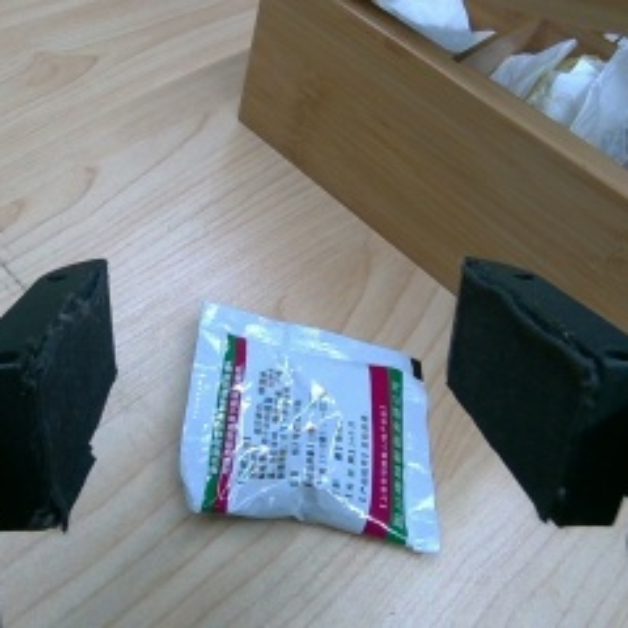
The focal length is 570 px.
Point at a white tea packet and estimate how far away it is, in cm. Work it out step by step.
Location: (304, 440)
Endpoints: (190, 405), (428, 447)
Size in pixels = sqrt((428 - 190)^2 + (447 - 405)^2) = 242 px
True size: about 7.9 cm
Distance from the camera = focal length * true size / size in pixels = 570 * 7.9 / 242 = 18.6 cm
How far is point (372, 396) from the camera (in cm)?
18.7
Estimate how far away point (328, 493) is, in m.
0.165
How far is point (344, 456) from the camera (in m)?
0.172
